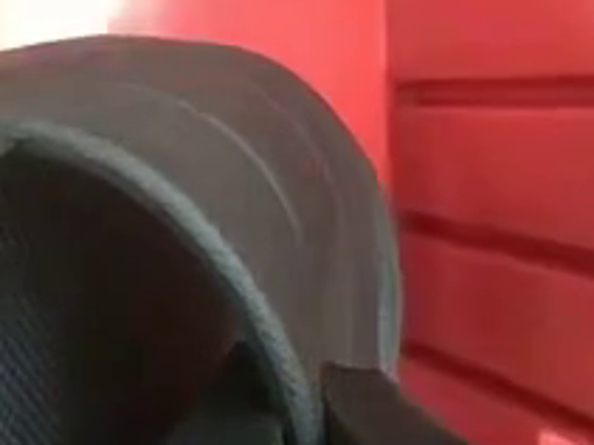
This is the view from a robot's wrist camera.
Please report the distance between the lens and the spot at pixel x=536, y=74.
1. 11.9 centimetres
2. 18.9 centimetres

2

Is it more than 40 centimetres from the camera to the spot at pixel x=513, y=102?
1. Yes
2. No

2

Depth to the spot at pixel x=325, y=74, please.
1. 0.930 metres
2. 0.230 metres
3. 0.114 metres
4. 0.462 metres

2

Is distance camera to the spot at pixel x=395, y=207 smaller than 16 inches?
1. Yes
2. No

1

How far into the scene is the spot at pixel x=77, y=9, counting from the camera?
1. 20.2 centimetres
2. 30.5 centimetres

1

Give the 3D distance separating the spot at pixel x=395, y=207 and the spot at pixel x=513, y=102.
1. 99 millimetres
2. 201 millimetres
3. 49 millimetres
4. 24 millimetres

3

